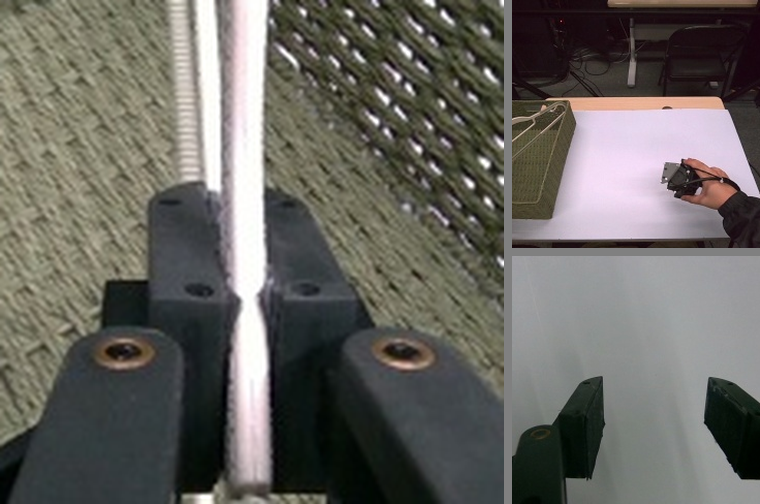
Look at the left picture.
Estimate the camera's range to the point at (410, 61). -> about 0.259 metres
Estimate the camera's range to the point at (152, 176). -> about 0.284 metres
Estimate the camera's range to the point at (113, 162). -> about 0.284 metres
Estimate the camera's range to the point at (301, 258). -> about 0.096 metres
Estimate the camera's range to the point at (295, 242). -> about 0.100 metres
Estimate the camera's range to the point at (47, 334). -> about 0.245 metres
